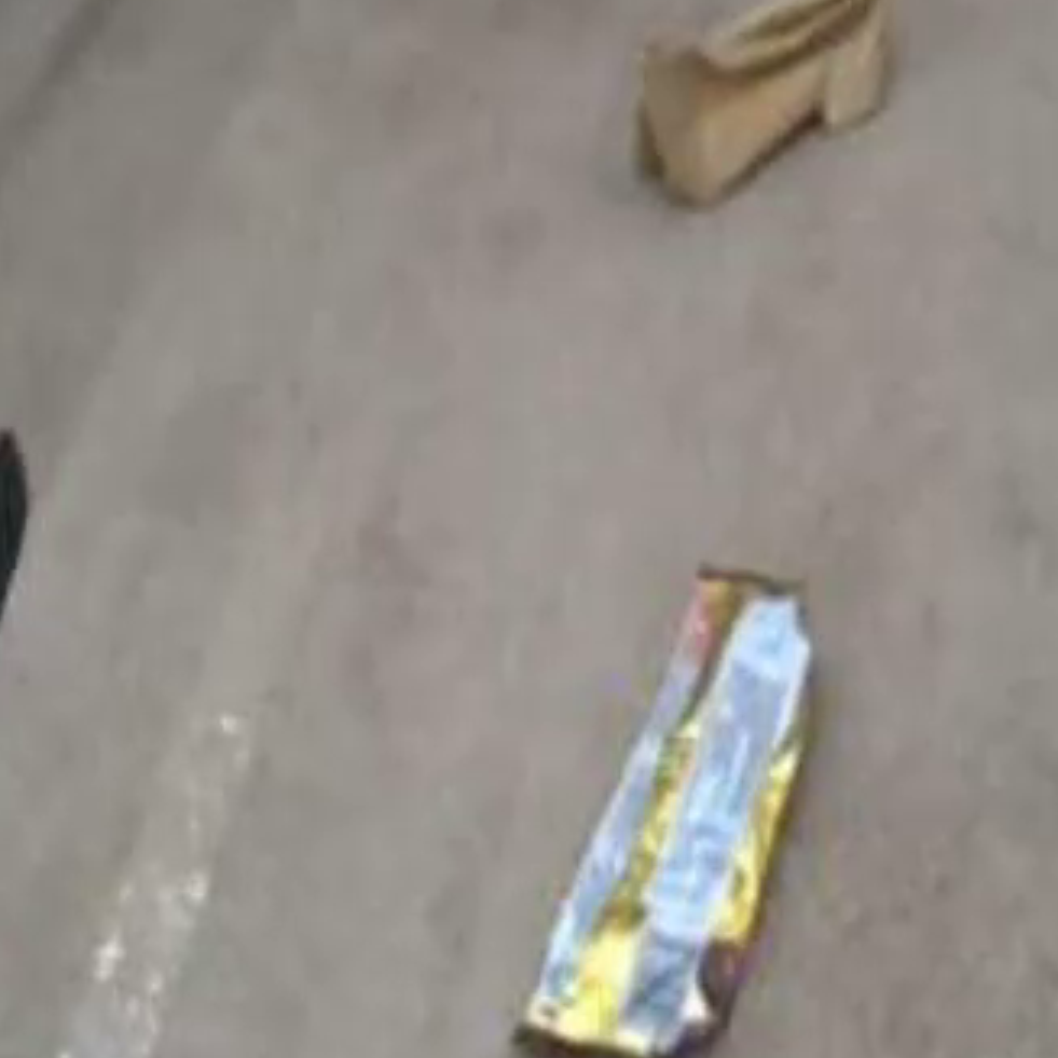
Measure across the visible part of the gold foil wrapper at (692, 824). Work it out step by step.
Real size ≈ 6.8 cm
Endpoints: (612, 797), (774, 853)
Size in the image = sqrt((774 - 612)^2 + (853 - 797)^2) = 171 px
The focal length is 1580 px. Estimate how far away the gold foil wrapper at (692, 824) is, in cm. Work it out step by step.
Distance from the camera = focal length * real size / size in the image = 1580 * 6.8 / 171 = 62.8 cm
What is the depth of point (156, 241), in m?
1.001
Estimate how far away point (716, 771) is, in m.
0.630
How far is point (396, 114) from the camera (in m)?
1.036
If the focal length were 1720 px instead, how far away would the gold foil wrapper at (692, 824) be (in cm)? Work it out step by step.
Distance from the camera = focal length * real size / size in the image = 1720 * 6.8 / 171 = 68.4 cm
